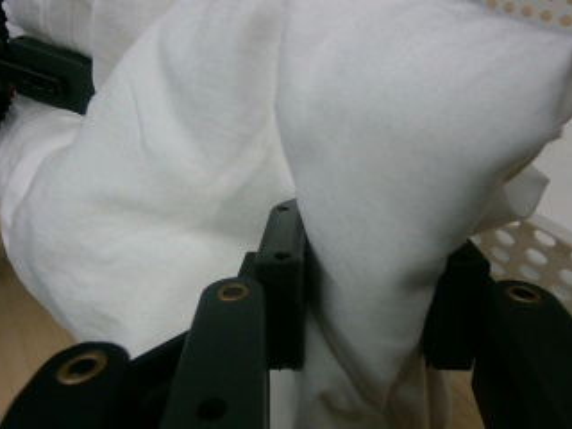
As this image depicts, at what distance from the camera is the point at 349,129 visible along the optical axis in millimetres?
65

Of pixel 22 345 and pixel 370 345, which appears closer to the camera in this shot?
pixel 370 345

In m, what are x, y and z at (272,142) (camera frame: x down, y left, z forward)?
(-0.017, 0.003, 0.092)

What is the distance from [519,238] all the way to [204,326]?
0.148 m

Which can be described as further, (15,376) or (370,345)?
(15,376)

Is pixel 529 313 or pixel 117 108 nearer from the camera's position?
pixel 529 313

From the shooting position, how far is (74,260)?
0.112m

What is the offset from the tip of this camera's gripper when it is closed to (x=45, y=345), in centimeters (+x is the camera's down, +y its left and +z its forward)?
(8.2, 17.9, 16.1)

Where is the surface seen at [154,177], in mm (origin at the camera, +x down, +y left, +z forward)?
(-9, 33, 102)

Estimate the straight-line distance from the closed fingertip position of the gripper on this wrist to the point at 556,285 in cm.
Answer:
11.1

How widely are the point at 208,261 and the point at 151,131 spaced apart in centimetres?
3.7

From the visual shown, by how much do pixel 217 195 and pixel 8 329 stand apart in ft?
0.915

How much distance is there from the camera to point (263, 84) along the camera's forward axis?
0.090 meters

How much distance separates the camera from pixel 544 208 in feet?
0.749

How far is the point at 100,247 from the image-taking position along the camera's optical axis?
0.346 feet

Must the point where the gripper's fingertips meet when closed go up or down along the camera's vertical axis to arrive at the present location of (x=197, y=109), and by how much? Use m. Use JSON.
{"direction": "up", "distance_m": 0.032}

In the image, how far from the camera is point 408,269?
2.65 inches

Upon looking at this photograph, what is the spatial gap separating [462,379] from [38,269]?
0.620 ft

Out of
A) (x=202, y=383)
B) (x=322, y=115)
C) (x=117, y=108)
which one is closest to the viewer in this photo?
(x=202, y=383)

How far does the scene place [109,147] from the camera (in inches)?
4.44

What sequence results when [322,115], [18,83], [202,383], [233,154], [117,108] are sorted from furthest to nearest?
1. [18,83]
2. [117,108]
3. [233,154]
4. [322,115]
5. [202,383]

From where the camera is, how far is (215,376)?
0.165ft

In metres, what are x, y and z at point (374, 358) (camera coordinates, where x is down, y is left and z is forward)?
(0.030, -0.018, 0.079)

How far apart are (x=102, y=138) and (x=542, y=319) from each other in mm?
117

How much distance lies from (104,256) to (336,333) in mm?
64

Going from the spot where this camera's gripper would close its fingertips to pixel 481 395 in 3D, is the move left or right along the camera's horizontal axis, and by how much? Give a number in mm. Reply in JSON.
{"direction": "right", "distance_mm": 20}

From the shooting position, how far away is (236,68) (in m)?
0.090
